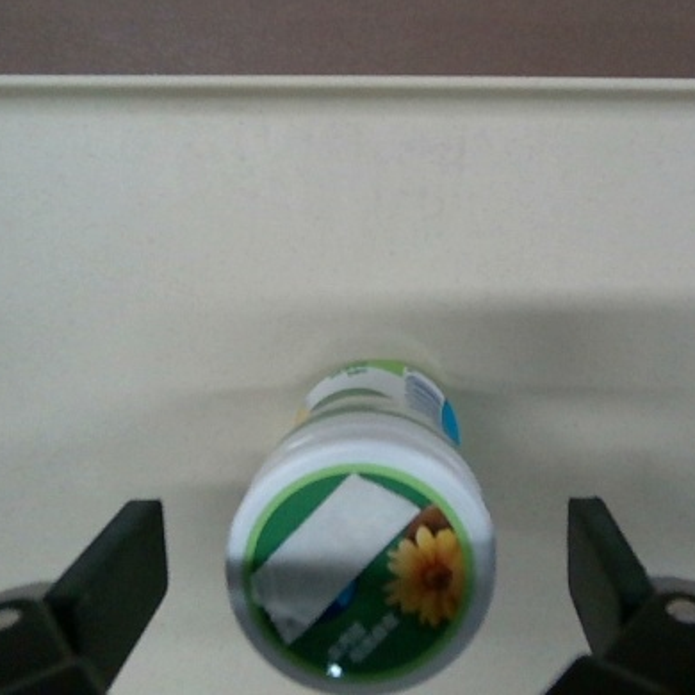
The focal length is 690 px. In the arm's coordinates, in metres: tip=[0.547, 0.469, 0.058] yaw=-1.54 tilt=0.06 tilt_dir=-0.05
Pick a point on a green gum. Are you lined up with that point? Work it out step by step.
Green gum: pixel (362, 567)
Going straight down, the gripper lands at: (369, 504)
Error right in the image ≈ 0.000 m
Error up in the image ≈ -0.002 m
Image right, in the arm's axes = (cos(yaw), sin(yaw)) = (cos(-1.54), sin(-1.54)) = (0.031, -1.000)
Image up, in the arm's axes = (-sin(yaw), cos(yaw)) = (1.000, 0.031)
Move = error right * image right + error up * image up = 0.000 * (0.031, -1.000) + (-0.002) * (1.000, 0.031) = (-0.002, 0.000) m
New position = tip + move = (0.547, 0.469) + (-0.002, 0.000) = (0.545, 0.469) m
Length of the move = sqrt((-0.002)^2 + 0.000^2) = 0.002 m
Lined up (within 0.02 m)? 0.002 < 0.02, so yes
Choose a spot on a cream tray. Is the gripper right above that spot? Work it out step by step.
Cream tray: pixel (369, 234)
Going straight down, the gripper lands at: (369, 504)
Error right in the image ≈ -0.002 m
Error up in the image ≈ 0.060 m
Image right, in the arm's axes = (cos(yaw), sin(yaw)) = (cos(-1.54), sin(-1.54)) = (0.031, -1.000)
Image up, in the arm's axes = (-sin(yaw), cos(yaw)) = (1.000, 0.031)
Move = error right * image right + error up * image up = -0.002 * (0.031, -1.000) + 0.060 * (1.000, 0.031) = (0.060, 0.004) m
New position = tip + move = (0.547, 0.469) + (0.060, 0.004) = (0.607, 0.473) m
Length of the move = sqrt(0.060^2 + 0.004^2) = 0.060 m
Lined up (within 0.02 m)? 0.060 >= 0.02, so no
